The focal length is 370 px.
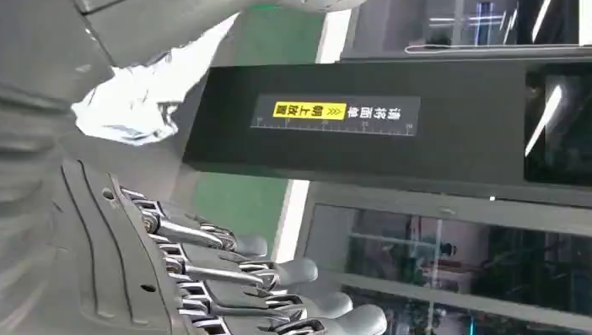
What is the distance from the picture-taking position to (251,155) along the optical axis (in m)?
0.453

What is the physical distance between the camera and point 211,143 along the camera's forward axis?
0.482 meters

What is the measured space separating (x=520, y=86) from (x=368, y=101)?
16.1cm

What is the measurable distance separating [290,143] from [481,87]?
0.222m

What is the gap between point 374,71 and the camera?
1.451 feet

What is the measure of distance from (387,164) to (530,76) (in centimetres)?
17.7

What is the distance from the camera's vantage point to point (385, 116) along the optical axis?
41.6 centimetres

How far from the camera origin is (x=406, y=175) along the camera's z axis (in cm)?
38.4

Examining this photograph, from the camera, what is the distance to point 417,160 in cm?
38.5

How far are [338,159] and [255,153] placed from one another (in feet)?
0.344

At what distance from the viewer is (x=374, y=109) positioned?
1.390 ft

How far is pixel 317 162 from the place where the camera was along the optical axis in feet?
1.383

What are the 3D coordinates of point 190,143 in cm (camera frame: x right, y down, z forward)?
(-14.1, -3.1, 49.4)

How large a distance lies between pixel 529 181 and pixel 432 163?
0.091 metres

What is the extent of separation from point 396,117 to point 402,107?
0.014 m

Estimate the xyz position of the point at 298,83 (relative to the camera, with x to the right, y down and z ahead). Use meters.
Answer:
(0.004, -0.107, 0.470)

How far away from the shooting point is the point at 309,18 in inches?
35.55

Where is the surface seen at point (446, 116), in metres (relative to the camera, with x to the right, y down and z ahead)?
(0.164, -0.056, 0.394)
